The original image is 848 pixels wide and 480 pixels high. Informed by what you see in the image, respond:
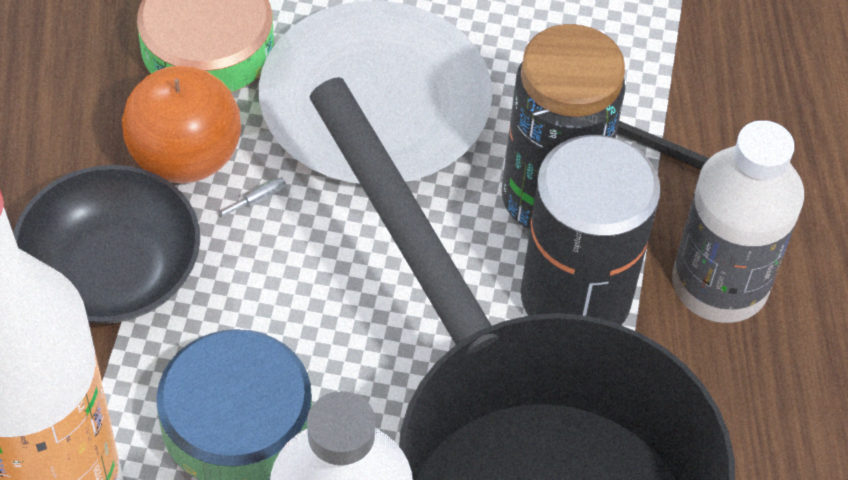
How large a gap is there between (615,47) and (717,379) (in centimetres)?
20.2

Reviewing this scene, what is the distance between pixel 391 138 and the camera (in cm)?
113.3

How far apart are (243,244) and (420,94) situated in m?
0.15

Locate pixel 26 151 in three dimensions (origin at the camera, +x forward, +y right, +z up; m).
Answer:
(1.122, -0.245, 0.055)

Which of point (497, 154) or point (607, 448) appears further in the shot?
point (497, 154)

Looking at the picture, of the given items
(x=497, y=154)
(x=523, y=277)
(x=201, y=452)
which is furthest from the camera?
(x=497, y=154)

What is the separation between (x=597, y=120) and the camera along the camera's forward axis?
3.305 feet

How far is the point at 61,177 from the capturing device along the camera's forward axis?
1078 mm

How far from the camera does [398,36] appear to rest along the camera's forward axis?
1171 millimetres

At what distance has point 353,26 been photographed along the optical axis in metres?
1.17

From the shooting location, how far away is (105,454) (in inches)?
36.30

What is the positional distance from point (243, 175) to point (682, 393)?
0.32m

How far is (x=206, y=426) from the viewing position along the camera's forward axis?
0.98 meters

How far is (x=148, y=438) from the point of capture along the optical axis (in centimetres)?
101.7

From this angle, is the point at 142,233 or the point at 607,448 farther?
the point at 142,233

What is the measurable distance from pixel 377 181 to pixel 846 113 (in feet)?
1.15

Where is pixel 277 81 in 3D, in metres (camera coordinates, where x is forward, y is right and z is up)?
(1.142, -0.092, 0.100)
